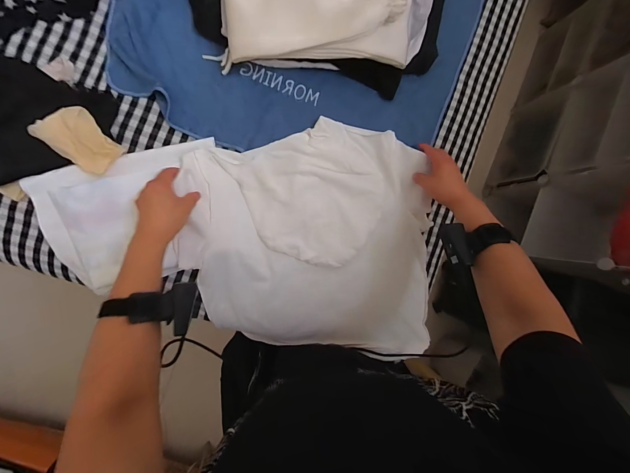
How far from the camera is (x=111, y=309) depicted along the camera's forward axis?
0.337 metres

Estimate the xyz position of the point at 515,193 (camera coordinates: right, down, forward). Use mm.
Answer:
(920, -196, 1293)

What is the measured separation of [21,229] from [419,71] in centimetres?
80.3

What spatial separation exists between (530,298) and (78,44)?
824 millimetres

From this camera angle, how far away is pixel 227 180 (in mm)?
511

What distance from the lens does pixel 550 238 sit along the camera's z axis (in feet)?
3.463

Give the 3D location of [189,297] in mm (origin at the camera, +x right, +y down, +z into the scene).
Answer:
(-179, 87, 401)

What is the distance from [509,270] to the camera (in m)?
0.372

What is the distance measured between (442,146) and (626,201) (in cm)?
65.6

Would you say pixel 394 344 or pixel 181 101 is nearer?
pixel 181 101

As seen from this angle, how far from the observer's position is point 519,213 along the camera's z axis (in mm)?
1261

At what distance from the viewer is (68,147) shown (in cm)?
45.9

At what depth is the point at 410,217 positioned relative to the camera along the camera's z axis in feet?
1.866

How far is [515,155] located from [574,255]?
1.939ft

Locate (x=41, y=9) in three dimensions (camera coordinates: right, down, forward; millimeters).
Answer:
(-467, -387, 480)

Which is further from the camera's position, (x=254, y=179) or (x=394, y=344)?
(x=394, y=344)

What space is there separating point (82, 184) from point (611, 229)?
51.76 inches

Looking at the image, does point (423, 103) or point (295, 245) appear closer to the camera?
point (295, 245)

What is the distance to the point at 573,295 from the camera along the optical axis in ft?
2.776

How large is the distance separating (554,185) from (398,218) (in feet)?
2.947

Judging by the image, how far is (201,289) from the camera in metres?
0.517
